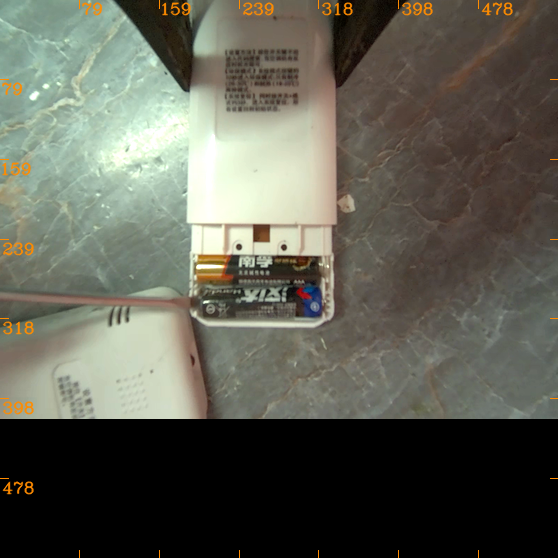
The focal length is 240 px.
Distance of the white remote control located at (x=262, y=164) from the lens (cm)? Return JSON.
{"result_cm": 8.0}
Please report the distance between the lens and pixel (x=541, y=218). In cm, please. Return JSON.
{"result_cm": 10.6}
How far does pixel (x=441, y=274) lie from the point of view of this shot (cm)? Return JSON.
{"result_cm": 10.1}
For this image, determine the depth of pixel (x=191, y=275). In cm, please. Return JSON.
{"result_cm": 8.4}
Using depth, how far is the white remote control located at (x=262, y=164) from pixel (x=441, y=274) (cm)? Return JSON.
{"result_cm": 8.5}
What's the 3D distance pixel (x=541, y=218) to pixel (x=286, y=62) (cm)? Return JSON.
{"result_cm": 12.0}
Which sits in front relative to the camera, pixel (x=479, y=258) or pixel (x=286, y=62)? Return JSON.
{"result": "pixel (x=286, y=62)"}
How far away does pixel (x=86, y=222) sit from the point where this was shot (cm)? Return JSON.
{"result_cm": 9.1}
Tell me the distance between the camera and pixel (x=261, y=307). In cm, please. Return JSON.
{"result_cm": 8.3}
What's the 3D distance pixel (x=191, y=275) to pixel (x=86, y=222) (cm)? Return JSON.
{"result_cm": 5.0}
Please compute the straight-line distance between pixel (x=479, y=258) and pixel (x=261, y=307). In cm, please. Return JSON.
{"result_cm": 9.2}
